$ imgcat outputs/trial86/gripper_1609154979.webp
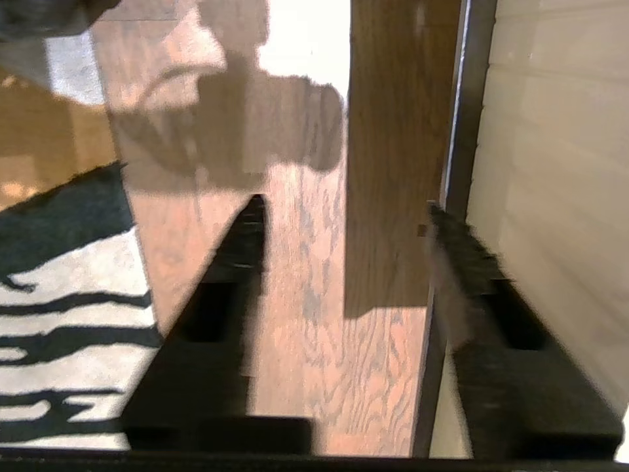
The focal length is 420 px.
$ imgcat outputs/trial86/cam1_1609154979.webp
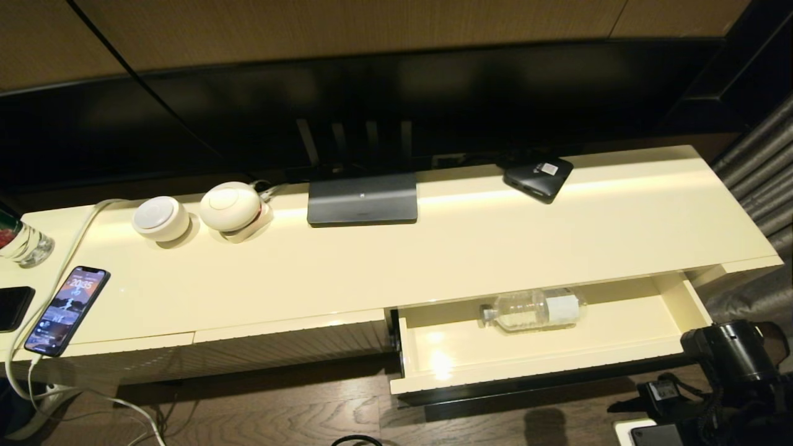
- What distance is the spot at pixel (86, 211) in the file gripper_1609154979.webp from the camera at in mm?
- 525 mm.
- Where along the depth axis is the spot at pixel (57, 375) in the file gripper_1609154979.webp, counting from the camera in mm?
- 632 mm.
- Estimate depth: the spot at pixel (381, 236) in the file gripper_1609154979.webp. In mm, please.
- 549 mm.
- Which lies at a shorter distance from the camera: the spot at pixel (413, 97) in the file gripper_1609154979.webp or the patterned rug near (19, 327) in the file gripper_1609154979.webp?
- The spot at pixel (413, 97) in the file gripper_1609154979.webp.
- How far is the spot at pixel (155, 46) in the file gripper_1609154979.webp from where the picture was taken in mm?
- 452 mm.
